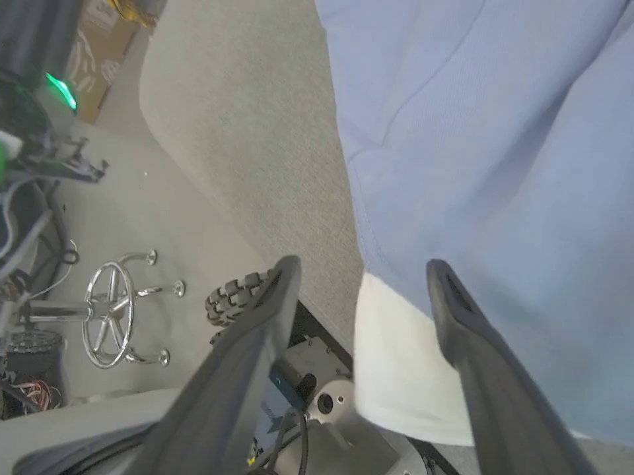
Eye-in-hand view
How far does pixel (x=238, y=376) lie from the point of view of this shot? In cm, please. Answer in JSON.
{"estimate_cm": 6.7}

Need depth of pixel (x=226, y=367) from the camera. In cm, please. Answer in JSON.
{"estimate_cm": 6.7}

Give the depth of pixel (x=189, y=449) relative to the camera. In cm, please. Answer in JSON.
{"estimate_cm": 5.4}

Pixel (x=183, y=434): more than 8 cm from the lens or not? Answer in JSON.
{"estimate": false}

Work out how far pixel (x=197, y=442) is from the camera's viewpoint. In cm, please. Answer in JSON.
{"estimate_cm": 5.5}

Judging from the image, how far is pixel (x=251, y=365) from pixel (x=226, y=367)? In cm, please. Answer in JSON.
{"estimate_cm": 0.6}

